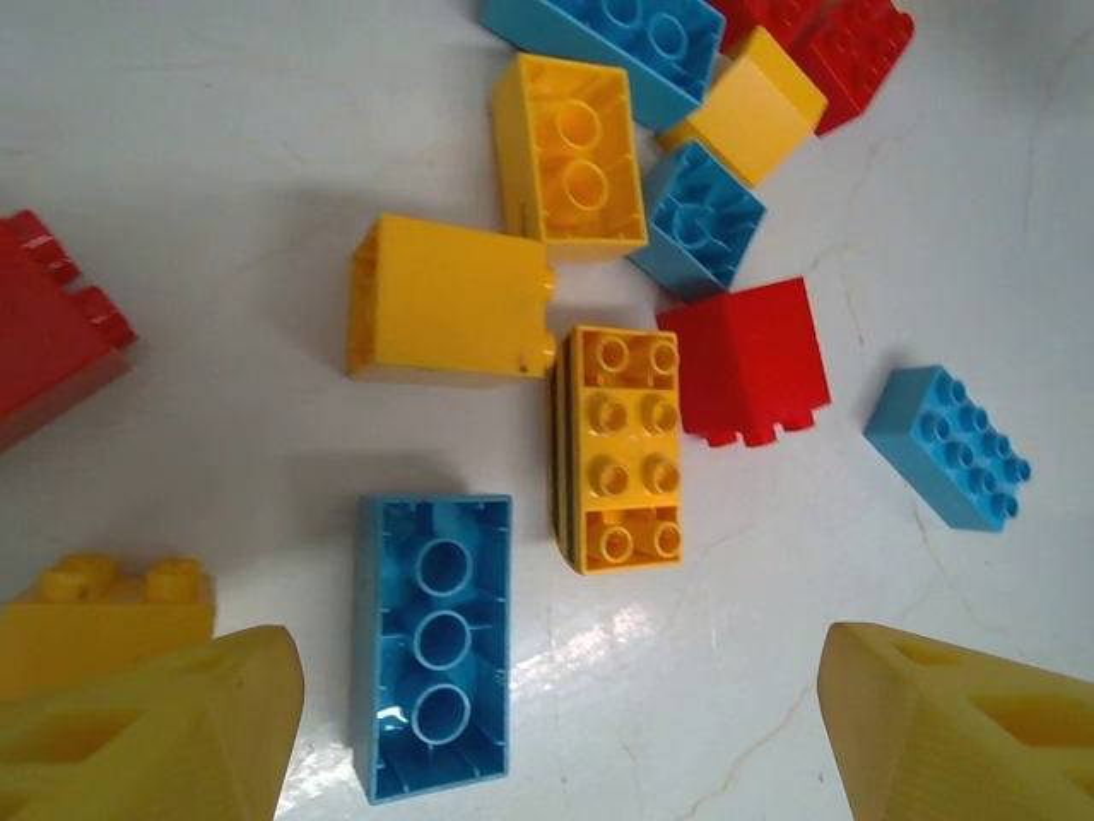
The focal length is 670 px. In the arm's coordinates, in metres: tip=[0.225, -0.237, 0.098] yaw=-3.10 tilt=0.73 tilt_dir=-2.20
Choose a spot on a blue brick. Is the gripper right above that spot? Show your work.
Blue brick: at (431, 642)
Going straight down, the gripper lands at: (421, 593)
Offset right in the picture: about 0.004 m
Offset up in the picture: about -0.011 m
Picture right, in the arm's axes = (cos(yaw), sin(yaw)) = (cos(-3.10), sin(-3.10)) = (-0.999, -0.042)
Picture up, in the arm's axes = (-sin(yaw), cos(yaw)) = (0.042, -0.999)
Move = offset right * picture right + offset up * picture up = 0.004 * (-0.999, -0.042) + (-0.011) * (0.042, -0.999) = (-0.004, 0.011) m
Target = tip + move = (0.225, -0.237) + (-0.004, 0.011) = (0.221, -0.226) m
Length of the move = sqrt((-0.004)^2 + 0.011^2) = 0.012 m
Lined up (within 0.02 m)? 0.012 < 0.02, so yes
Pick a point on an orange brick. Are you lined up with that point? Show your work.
Orange brick: at (619, 448)
Going straight down, the gripper lands at: (421, 593)
Offset right in the picture: about 0.052 m
Offset up in the picture: about 0.033 m
Picture right, in the arm's axes = (cos(yaw), sin(yaw)) = (cos(-3.10), sin(-3.10)) = (-0.999, -0.042)
Picture up, in the arm's axes = (-sin(yaw), cos(yaw)) = (0.042, -0.999)
Move = offset right * picture right + offset up * picture up = 0.052 * (-0.999, -0.042) + 0.033 * (0.042, -0.999) = (-0.051, -0.035) m
Target = tip + move = (0.225, -0.237) + (-0.051, -0.035) = (0.174, -0.272) m
Length of the move = sqrt((-0.051)^2 + (-0.035)^2) = 0.062 m
Lined up (within 0.02 m)? 0.062 >= 0.02, so no
